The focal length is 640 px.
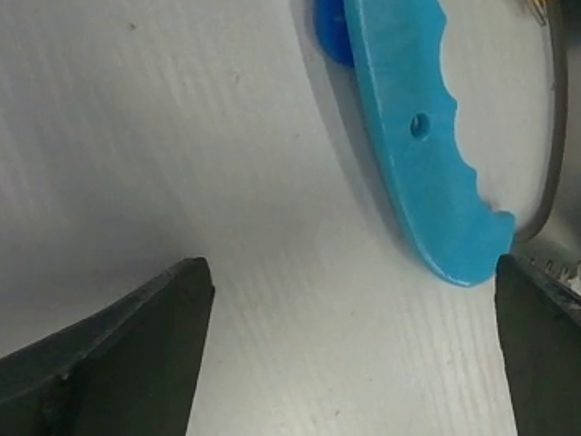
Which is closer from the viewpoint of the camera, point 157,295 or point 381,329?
point 157,295

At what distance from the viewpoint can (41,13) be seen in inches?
4.88

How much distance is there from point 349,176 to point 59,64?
74mm

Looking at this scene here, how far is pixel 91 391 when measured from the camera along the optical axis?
0.284ft

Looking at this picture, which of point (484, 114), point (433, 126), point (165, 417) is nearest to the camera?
point (165, 417)

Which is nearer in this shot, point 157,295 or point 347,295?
point 157,295

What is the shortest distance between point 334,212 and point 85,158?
0.063 m

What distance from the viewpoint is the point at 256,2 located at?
14.2 cm

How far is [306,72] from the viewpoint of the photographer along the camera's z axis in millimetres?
153

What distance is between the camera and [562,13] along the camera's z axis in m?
0.185

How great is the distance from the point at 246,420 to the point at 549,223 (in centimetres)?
11.7

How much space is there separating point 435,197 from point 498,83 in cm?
4.4

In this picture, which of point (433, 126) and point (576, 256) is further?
point (576, 256)

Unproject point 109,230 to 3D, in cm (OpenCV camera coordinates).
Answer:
(-3.8, 0.2, 14.1)

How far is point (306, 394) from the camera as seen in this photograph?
7.06 inches

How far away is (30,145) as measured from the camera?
0.425ft

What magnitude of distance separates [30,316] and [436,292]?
0.112 meters

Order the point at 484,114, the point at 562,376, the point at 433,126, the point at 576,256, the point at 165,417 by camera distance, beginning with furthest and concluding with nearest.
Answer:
the point at 576,256, the point at 484,114, the point at 433,126, the point at 165,417, the point at 562,376

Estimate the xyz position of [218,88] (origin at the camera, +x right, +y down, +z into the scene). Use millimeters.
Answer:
(-16, -29, 144)

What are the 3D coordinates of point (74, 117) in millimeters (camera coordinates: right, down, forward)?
(-43, -20, 132)

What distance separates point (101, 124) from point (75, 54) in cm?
1.5

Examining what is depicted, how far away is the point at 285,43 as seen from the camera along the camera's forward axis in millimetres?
148

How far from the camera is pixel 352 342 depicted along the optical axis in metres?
0.182
